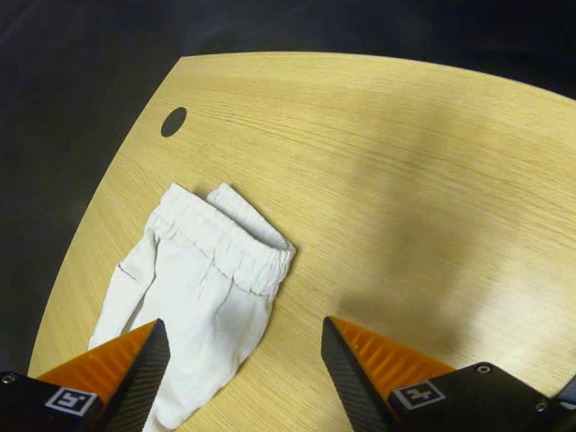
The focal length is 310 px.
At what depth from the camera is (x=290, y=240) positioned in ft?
0.81

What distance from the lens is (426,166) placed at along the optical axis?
211 mm

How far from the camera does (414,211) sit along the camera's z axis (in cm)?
20.6

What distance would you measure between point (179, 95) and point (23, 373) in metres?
0.89

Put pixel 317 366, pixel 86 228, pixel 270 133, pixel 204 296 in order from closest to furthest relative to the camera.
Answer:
pixel 317 366 → pixel 204 296 → pixel 270 133 → pixel 86 228

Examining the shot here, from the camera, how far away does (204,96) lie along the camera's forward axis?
39.9 cm

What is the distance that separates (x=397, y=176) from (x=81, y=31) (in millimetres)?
490

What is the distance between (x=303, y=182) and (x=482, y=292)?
17.7cm

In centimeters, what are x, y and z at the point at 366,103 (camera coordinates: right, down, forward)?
(7.7, -11.6, 25.7)

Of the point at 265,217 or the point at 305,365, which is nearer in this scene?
the point at 305,365

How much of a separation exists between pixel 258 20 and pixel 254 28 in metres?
0.02

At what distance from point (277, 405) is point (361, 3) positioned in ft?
2.40

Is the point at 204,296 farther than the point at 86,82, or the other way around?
the point at 86,82

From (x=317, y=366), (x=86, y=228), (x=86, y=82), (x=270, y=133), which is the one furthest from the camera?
(x=86, y=228)

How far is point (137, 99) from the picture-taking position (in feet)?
1.55

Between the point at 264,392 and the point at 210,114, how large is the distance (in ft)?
1.21

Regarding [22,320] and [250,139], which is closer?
[250,139]

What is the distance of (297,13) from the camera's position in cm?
49.1

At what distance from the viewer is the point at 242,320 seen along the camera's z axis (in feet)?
0.72

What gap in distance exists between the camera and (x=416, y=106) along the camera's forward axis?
0.759 feet

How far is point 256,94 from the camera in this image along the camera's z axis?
0.34 meters

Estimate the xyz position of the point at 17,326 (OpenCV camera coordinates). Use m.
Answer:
(-0.575, 0.300, 0.417)

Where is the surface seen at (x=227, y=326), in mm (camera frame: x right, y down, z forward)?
(-46, 103, 226)
